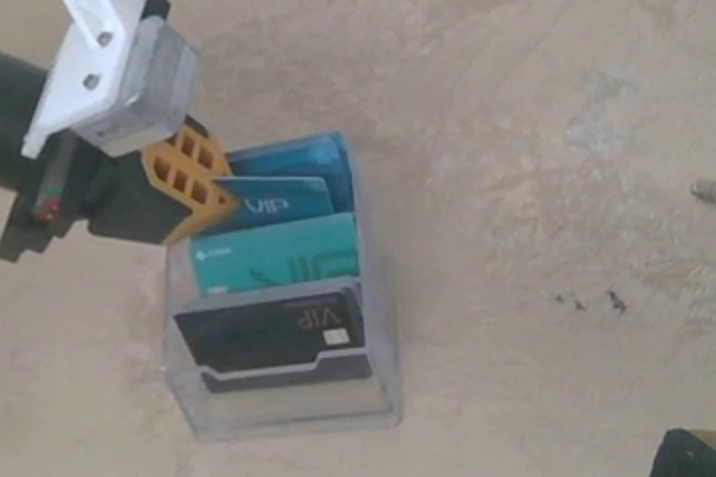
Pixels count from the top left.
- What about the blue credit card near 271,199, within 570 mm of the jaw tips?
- Yes.
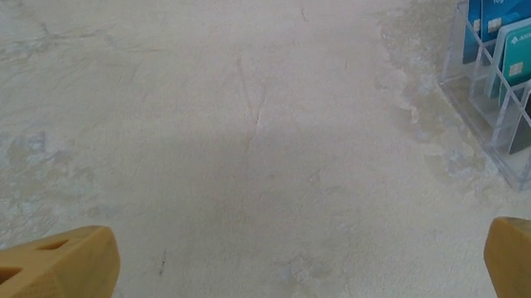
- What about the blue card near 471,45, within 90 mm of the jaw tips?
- No.
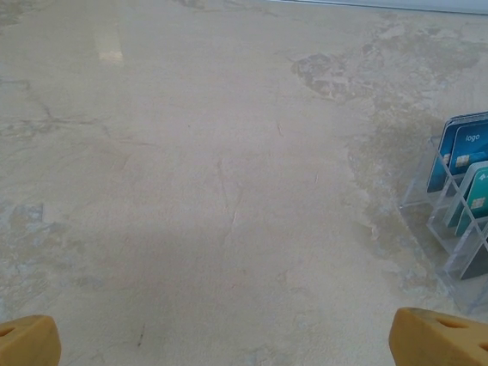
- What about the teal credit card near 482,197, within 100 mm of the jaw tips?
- No.
